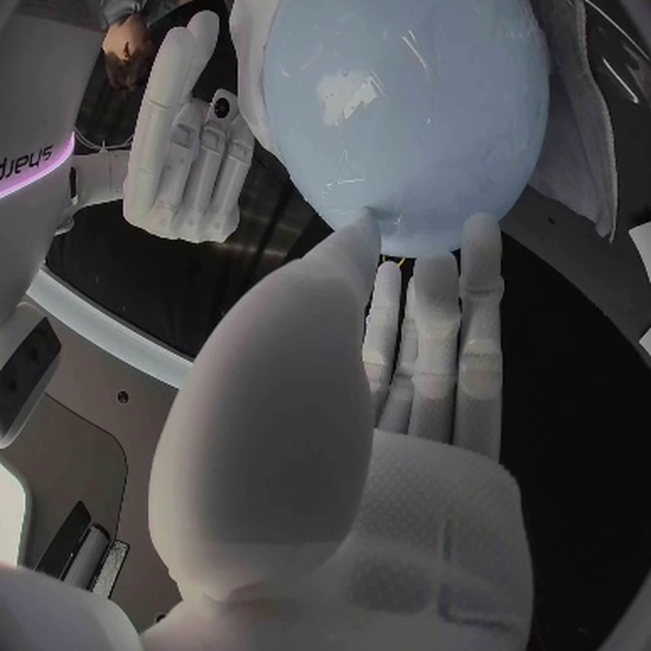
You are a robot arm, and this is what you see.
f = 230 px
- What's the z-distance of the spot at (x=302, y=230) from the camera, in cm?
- 111.4 centimeters.
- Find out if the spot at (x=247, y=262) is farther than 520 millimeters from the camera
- Yes.
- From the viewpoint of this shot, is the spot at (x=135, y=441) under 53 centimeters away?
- No.
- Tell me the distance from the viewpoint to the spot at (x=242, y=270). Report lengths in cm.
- 115.0 centimeters.
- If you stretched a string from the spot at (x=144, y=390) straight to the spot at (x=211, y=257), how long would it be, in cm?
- 74.8 centimeters.
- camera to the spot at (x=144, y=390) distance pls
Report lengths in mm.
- 1061 millimeters.
